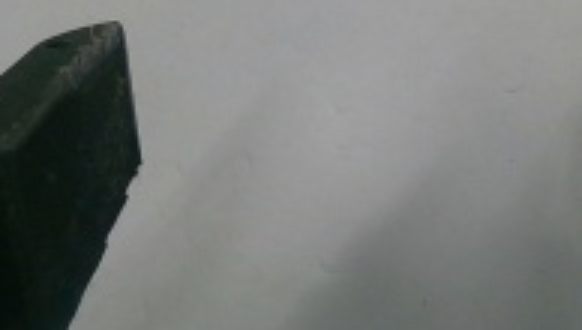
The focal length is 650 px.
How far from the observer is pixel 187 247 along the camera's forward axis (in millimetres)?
136

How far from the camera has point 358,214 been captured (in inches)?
4.95

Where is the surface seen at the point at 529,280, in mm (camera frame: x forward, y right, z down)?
(109, 40, 19)

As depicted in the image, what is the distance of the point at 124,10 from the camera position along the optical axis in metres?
0.181

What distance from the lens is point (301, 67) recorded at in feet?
0.487

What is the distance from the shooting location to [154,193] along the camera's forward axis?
146 millimetres

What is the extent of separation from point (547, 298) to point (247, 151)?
6.8 cm

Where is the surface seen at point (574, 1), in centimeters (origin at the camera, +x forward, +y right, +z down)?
(13.1, 6.0, -3.5)

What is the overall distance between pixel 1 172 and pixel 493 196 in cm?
8.2

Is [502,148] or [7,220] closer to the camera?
[7,220]

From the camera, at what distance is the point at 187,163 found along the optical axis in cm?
14.7

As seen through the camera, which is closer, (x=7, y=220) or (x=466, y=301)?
(x=7, y=220)

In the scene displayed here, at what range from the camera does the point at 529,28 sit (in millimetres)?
132

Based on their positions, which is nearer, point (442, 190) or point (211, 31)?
point (442, 190)

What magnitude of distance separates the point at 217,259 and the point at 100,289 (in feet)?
0.085

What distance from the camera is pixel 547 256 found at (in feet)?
0.360

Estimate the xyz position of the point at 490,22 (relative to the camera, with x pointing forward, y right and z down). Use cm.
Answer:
(13.6, 4.3, -3.1)

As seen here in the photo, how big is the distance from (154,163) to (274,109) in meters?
0.030

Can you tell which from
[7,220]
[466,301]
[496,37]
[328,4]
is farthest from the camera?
[328,4]

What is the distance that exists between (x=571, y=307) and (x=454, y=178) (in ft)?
0.101

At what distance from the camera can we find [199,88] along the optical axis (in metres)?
0.156

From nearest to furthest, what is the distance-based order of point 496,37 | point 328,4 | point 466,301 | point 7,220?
point 7,220, point 466,301, point 496,37, point 328,4

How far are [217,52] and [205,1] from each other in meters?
0.019
